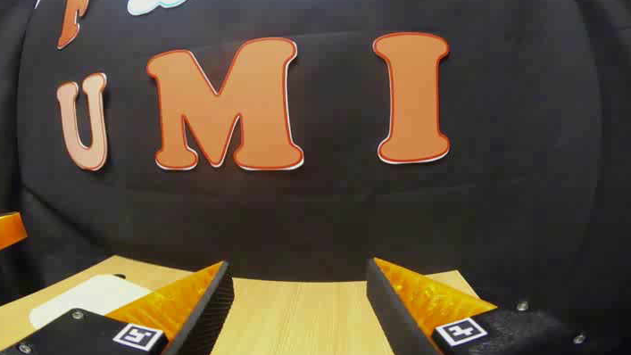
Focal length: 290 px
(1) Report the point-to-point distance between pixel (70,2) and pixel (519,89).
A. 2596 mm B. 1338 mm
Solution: B
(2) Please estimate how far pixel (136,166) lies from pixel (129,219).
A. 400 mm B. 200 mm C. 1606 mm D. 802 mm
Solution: B
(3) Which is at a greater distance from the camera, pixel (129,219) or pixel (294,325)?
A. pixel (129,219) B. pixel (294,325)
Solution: A
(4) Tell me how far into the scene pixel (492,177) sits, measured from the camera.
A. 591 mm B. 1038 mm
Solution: A
